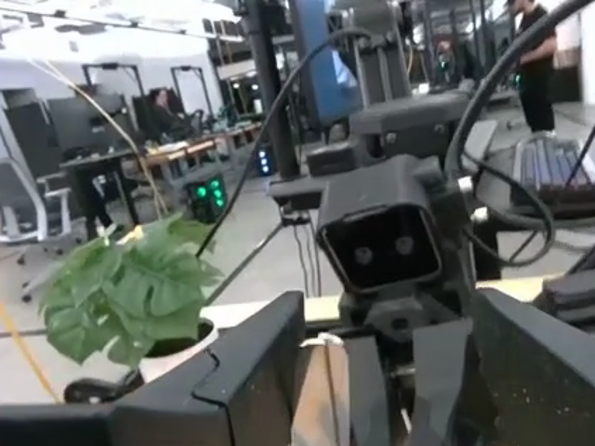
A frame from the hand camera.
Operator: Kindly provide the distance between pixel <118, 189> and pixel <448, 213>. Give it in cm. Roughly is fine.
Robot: 470 centimetres.
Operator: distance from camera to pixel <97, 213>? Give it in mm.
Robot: 4399 millimetres.
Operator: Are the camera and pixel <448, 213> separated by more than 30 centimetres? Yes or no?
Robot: No.
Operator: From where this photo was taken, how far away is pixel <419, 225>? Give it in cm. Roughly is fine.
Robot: 18 centimetres.
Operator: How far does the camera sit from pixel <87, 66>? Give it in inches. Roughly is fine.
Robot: 205 inches.
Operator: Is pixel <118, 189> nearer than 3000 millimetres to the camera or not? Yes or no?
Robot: No.
